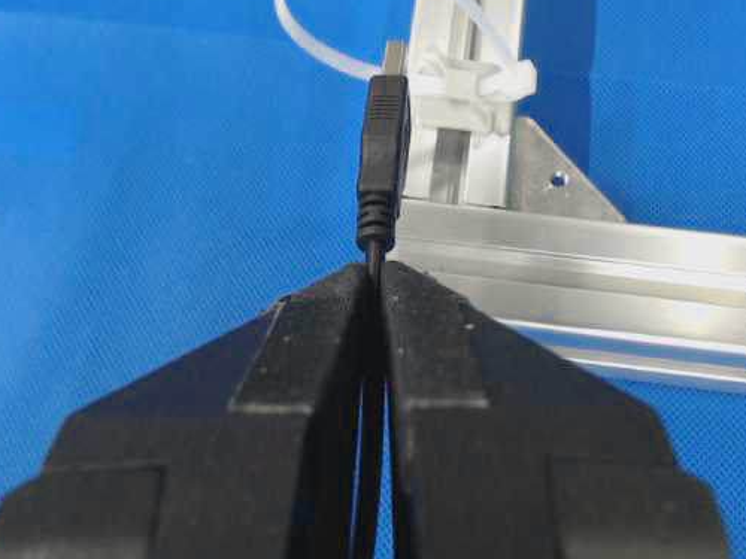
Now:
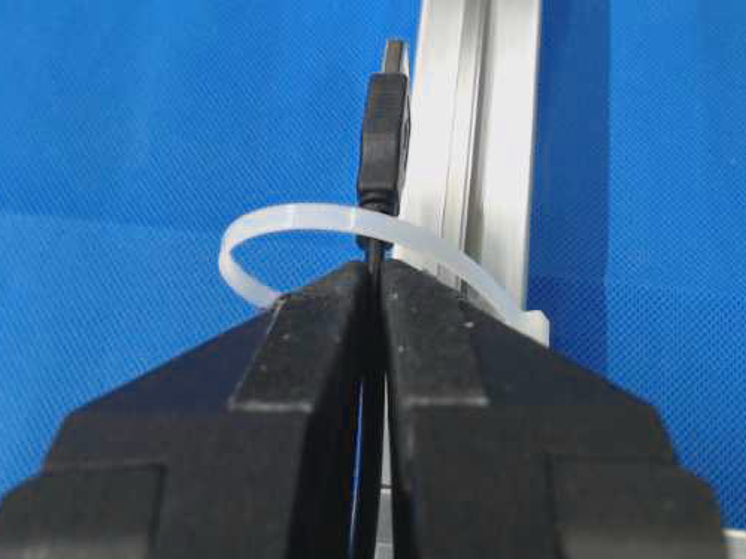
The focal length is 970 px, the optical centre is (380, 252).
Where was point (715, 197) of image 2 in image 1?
[689, 10]
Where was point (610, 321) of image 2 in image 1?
[594, 106]
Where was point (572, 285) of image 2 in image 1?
[563, 78]
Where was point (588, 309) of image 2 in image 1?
[576, 96]
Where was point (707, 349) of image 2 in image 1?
[676, 128]
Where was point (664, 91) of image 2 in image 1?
out of view
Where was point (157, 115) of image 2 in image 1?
out of view
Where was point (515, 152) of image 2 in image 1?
out of view
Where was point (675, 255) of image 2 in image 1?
[652, 56]
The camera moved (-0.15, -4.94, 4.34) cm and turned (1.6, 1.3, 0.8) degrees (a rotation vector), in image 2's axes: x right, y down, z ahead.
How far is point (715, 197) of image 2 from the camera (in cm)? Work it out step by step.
In image 1: (689, 10)
Lens distortion: small
With the camera's turn undone = (689, 10) rotated by (-1.6, -1.3, -0.8) degrees = (660, 36)
Shift in y = 36 - 197 = -161 px
Pixels from centre = 36 - 252 = -216 px
Depth = (focal length · move down - pixels from centre · move ahead) / shift = (970 · (-4.94) - (-216) · 4.34) / (-161) = (-4791.8 - (-937.44)) / (-161) = -3854.36 / (-161) = 23.9 cm
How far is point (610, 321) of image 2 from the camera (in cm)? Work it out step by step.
In image 1: (594, 106)
Lens distortion: small
With the camera's turn undone = (594, 106) rotated by (-1.6, -1.3, -0.8) degrees = (568, 131)
Shift in y = 131 - 321 = -190 px
Pixels from centre = 131 - 252 = -121 px
Depth = (focal length · move down - pixels from centre · move ahead) / shift = (970 · (-4.94) - (-121) · 4.34) / (-190) = (-4791.8 - (-525.14)) / (-190) = -4266.66 / (-190) = 22.5 cm
